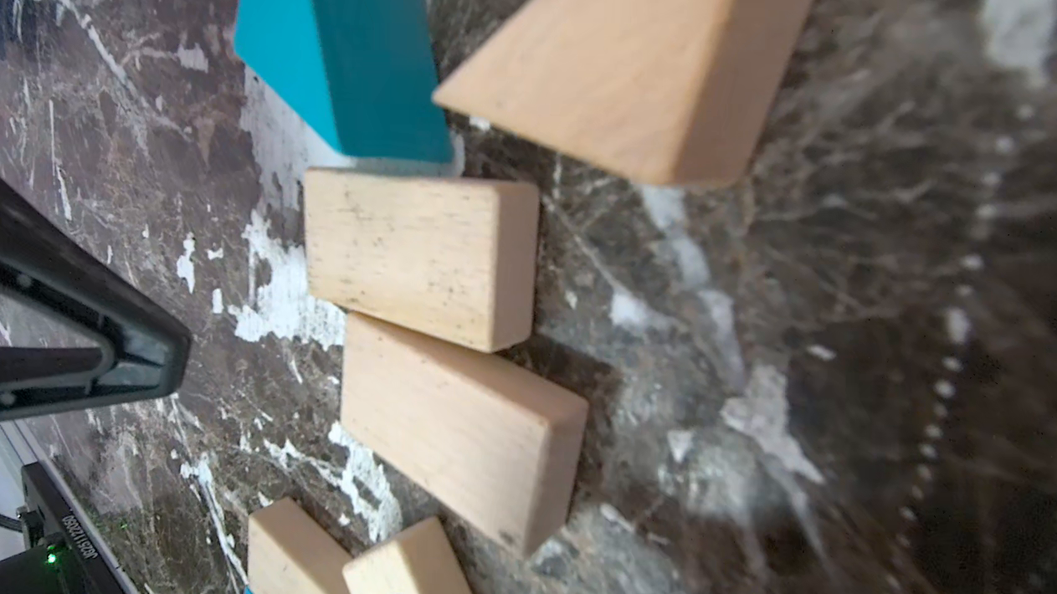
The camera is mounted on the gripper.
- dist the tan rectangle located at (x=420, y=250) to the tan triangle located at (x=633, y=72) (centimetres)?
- 6.0 cm
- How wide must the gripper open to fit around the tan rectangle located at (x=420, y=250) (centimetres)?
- 2.8 cm
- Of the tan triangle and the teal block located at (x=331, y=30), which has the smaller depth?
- the tan triangle
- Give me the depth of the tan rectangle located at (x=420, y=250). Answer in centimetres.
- 11.3 cm
